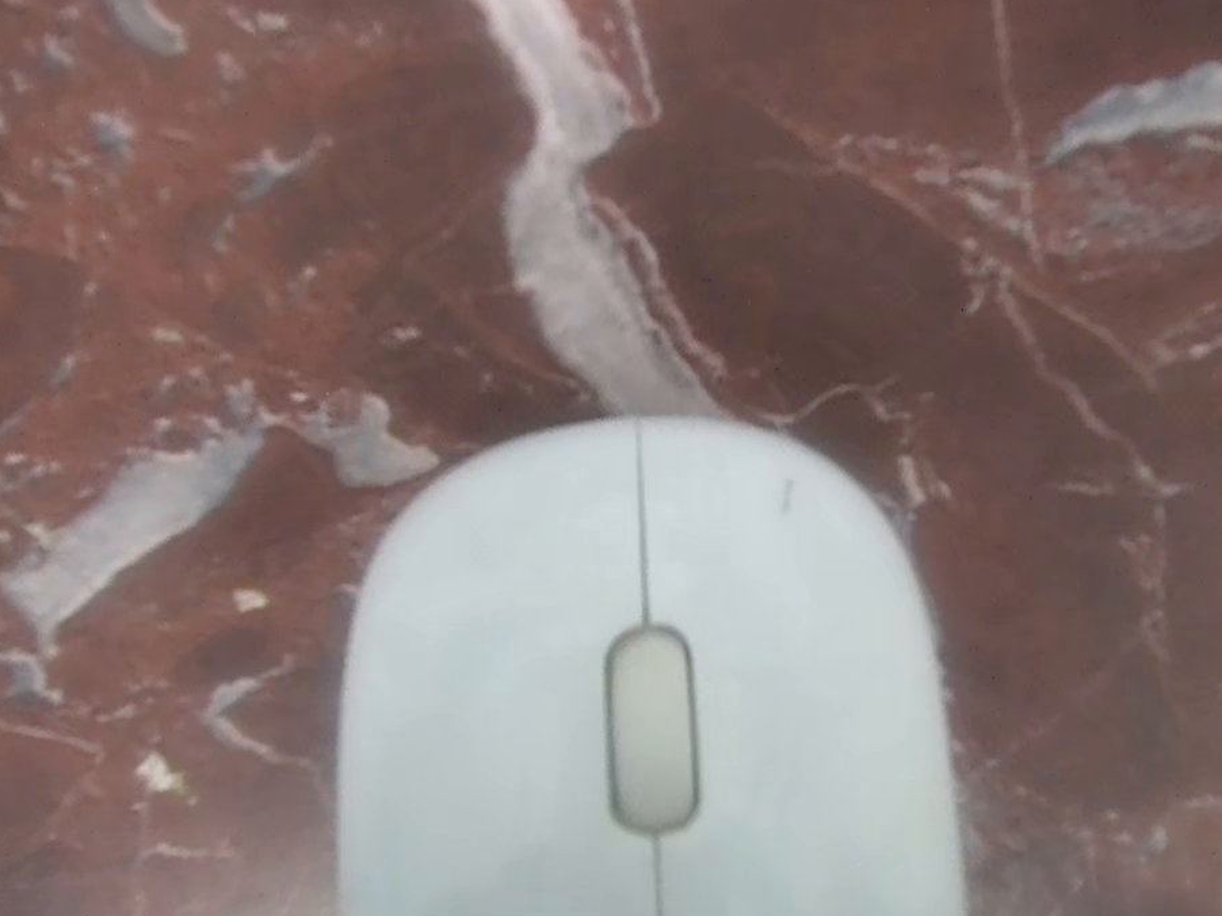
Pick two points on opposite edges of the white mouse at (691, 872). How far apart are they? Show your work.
Actual size ≈ 5.4 cm
Opposite edges: (341, 882), (961, 865)
Size in the image = sqrt((961 - 341)^2 + (882 - 865)^2) = 620 px
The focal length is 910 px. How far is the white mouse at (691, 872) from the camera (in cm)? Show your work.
Distance = focal length * actual size / size in the image = 910 * 5.4 / 620 = 7.9 cm
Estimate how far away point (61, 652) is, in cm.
10.2
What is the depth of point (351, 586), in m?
0.102
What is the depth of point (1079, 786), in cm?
10.6
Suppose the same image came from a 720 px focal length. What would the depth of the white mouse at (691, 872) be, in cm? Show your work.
Distance = focal length * actual size / size in the image = 720 * 5.4 / 620 = 6.3 cm
